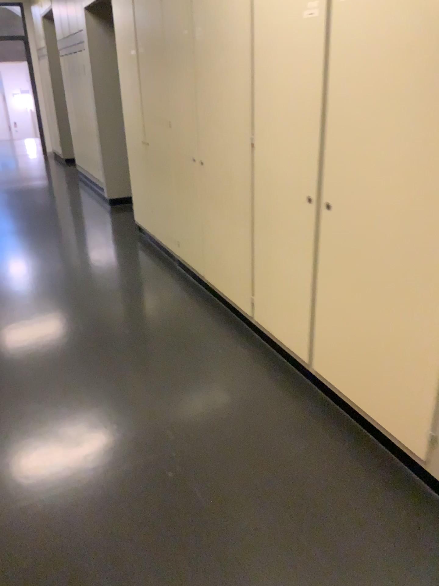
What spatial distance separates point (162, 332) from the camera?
3041 millimetres

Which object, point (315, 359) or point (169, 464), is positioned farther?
point (315, 359)

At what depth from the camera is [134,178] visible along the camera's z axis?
464 centimetres

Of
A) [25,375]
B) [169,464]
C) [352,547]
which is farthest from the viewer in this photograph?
[25,375]

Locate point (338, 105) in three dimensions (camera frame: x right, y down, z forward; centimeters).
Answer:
(45, -68, 183)

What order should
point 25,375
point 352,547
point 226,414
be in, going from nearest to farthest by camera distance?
point 352,547
point 226,414
point 25,375

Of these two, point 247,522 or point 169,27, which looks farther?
point 169,27

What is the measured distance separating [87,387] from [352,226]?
5.07 feet

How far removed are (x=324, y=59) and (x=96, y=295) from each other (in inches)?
91.8

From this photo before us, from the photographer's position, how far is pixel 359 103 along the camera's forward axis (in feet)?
5.67

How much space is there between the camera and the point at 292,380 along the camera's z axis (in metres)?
2.52

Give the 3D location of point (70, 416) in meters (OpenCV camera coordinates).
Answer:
(-0.70, 0.61, 2.31)

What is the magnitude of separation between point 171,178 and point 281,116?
5.44 ft

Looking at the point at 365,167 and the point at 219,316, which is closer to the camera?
the point at 365,167

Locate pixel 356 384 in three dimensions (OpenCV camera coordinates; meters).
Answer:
(0.58, 0.41, 2.07)

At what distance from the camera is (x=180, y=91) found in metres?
3.22

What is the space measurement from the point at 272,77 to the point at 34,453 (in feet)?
6.36

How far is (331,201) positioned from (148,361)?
1363 millimetres

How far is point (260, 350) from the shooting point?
111 inches

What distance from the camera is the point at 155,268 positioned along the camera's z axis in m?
4.04

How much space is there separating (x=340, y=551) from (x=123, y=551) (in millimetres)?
717

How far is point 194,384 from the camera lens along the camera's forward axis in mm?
2518

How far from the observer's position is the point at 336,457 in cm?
201
